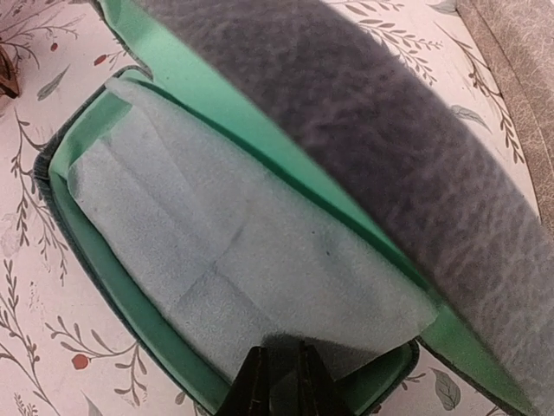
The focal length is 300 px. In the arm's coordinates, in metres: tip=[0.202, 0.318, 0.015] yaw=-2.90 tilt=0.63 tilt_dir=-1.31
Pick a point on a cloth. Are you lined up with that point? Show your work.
Cloth: pixel (245, 264)
Going straight down, the gripper lands at: (282, 351)
Error right in the picture ≈ -0.011 m
Error up in the picture ≈ 0.034 m
Picture right, in the arm's axes = (cos(yaw), sin(yaw)) = (cos(-2.90), sin(-2.90)) = (-0.971, -0.239)
Picture up, in the arm's axes = (-sin(yaw), cos(yaw)) = (0.239, -0.971)
Move = error right × picture right + error up × picture up = -0.011 × (-0.971, -0.239) + 0.034 × (0.239, -0.971) = (0.019, -0.030) m
New position = tip + move = (0.202, 0.318) + (0.019, -0.030) = (0.221, 0.288) m
Length of the move = √(0.019² + (-0.030)²) = 0.036 m
Lined up (within 0.02 m)? 0.036 ≥ 0.02, so no
